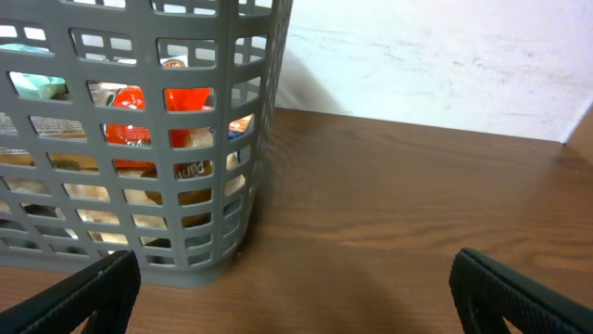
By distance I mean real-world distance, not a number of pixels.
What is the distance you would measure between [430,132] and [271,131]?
0.316 metres

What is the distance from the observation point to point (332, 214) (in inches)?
14.41

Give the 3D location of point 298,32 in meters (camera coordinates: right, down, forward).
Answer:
(0.009, -0.241, 0.540)

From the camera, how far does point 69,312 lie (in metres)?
0.066

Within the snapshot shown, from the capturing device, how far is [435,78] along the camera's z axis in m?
0.565

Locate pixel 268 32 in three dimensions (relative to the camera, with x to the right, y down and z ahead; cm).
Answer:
(-1.3, -6.8, 15.3)

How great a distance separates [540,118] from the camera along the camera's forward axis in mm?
589

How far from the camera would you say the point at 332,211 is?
0.371 metres

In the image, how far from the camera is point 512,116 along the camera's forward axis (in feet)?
1.941

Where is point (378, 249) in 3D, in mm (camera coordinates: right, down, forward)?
(93, 91, 328)

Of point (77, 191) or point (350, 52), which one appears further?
point (350, 52)

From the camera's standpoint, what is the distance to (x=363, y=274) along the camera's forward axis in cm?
29.8

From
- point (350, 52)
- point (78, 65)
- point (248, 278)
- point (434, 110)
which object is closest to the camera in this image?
point (78, 65)

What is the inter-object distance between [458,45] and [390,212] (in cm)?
35.4

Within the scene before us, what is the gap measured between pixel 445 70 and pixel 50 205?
60.4 centimetres

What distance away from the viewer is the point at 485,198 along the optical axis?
42.6cm

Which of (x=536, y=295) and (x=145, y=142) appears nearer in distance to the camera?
(x=536, y=295)

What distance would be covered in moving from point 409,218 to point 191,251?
26.7 cm

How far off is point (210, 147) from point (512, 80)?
24.23 inches

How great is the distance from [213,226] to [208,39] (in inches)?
5.11

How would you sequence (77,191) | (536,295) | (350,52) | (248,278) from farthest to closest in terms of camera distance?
(350,52) → (248,278) → (77,191) → (536,295)

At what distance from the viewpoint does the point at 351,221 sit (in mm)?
360

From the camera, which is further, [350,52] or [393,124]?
[393,124]
